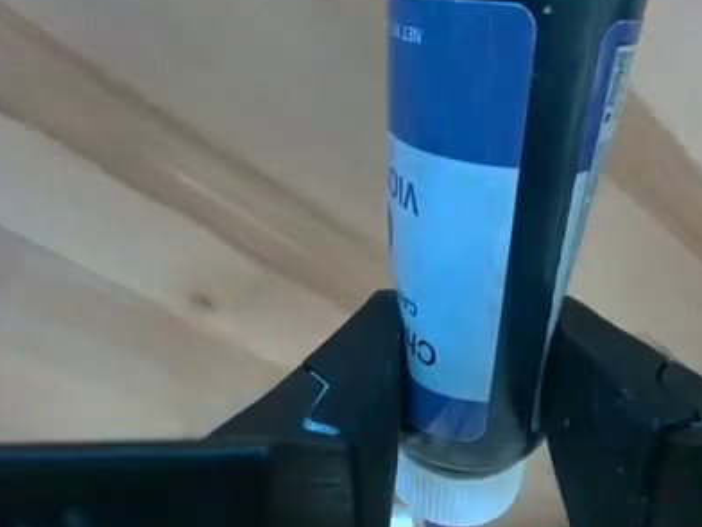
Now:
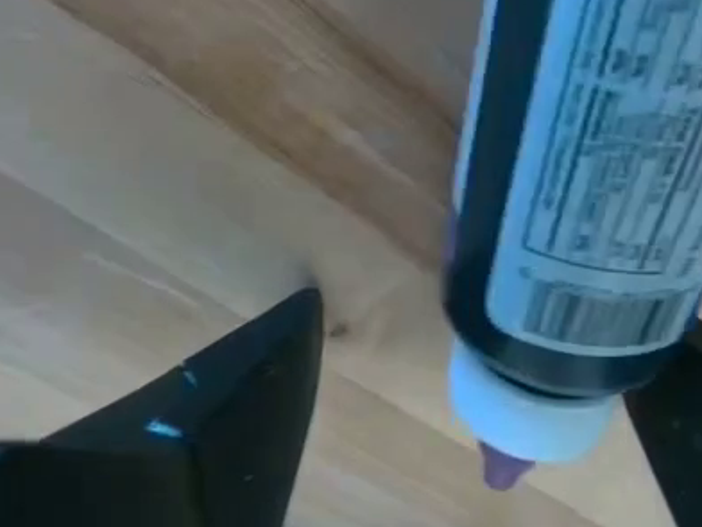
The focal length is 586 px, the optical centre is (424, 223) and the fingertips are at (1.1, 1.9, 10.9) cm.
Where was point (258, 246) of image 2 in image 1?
[140, 247]
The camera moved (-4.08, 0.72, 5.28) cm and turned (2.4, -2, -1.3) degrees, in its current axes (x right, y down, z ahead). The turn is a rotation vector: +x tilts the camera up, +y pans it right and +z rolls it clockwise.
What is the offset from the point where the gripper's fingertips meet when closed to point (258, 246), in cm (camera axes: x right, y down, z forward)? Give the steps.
Same point in image 1: (140, 247)
Lens distortion: small
Corrected for the turn = (140, 247) rotated by (-2.4, 2, 1.3) degrees = (163, 265)
Parallax in x = 163 - 258 = -95 px
Pixels from centre = 163 - 424 = -261 px
Depth = (focal length · move right - pixels from centre · move ahead) / parallax = (586 · (-4.08) - (-261) · 5.28) / (-95) = (-2390.88 - (-1378.08)) / (-95) = -1012.8 / (-95) = 10.7 cm
Right of the camera = (x - centre x) · depth / focal length = (258 - 424) · 10.7 / 586 = -3.0 cm
Down from the camera = (y - centre y) · depth / focal length = (246 - 223) · 10.7 / 586 = 0.4 cm
Offset = (right, down, depth) - fingertips = (-3.0, 0.4, 10.7) - (1.1, 1.9, 10.9) = (-4.1, -1.5, -0.2) cm
Between the fingers? maybe
